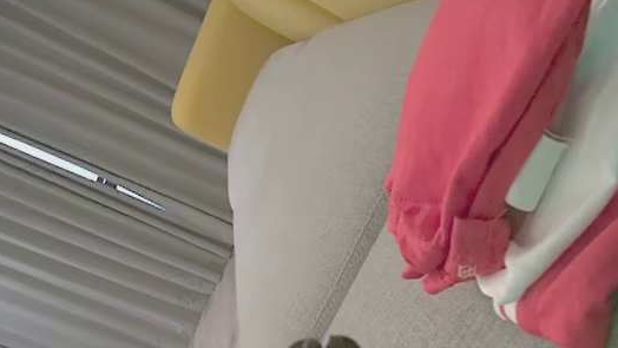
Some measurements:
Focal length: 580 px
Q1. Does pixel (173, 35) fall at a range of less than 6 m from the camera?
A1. yes

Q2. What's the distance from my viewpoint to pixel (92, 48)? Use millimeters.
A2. 3553 mm

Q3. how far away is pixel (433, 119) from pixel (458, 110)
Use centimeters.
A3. 1.7 cm

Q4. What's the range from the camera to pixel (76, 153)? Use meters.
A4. 3.629 m

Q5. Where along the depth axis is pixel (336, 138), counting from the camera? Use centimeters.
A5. 71.6 cm

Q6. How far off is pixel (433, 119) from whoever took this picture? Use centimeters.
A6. 24.5 cm

